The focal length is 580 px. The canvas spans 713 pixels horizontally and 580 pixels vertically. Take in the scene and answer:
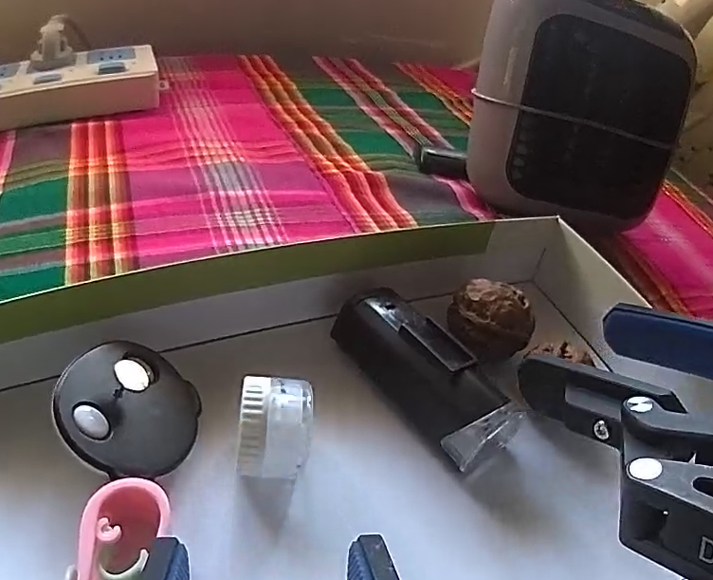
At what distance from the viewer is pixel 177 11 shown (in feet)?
1.51

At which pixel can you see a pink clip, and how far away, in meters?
[115, 533], 0.117 meters

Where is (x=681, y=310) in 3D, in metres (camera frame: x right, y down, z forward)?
(0.173, 0.003, 0.277)

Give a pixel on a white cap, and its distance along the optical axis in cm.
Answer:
(273, 420), 14.4 cm

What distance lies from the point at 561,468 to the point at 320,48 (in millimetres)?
448

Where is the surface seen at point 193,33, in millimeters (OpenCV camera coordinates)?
(-134, -235, 477)

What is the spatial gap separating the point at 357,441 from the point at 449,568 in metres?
0.05

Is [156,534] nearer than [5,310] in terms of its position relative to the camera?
Yes

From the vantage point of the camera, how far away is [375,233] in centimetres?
20.0

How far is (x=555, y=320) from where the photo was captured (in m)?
0.24

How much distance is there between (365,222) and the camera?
0.27 meters

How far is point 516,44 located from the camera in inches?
9.98

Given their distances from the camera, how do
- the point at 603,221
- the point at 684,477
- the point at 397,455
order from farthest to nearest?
the point at 603,221 > the point at 397,455 > the point at 684,477

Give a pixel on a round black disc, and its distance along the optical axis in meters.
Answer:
[124, 410], 0.142 meters

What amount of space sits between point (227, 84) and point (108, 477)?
1.061 feet

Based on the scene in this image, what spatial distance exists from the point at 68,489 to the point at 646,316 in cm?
18.9

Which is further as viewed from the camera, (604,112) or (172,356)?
(604,112)

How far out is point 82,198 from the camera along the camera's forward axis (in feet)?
0.83

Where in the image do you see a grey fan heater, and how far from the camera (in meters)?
(584, 102), 0.264 meters

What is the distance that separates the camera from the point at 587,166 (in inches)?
11.18

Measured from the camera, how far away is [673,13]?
0.45 m
